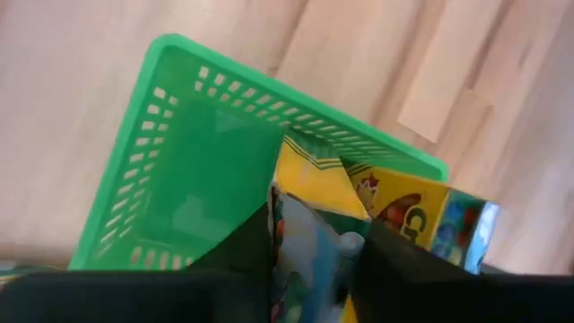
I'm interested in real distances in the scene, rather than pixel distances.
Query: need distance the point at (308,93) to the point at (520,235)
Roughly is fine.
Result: 0.25 m
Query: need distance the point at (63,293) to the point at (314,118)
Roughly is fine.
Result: 0.11 m
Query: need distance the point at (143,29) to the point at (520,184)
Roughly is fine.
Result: 0.32 m
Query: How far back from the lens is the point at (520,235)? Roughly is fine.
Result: 0.27 m
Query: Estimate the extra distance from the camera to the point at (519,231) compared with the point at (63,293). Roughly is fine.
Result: 0.24 m
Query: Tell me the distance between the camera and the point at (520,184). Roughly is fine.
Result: 0.26 m
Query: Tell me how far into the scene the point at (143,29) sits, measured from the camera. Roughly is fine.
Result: 0.15 m
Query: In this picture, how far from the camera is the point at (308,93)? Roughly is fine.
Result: 0.18 m
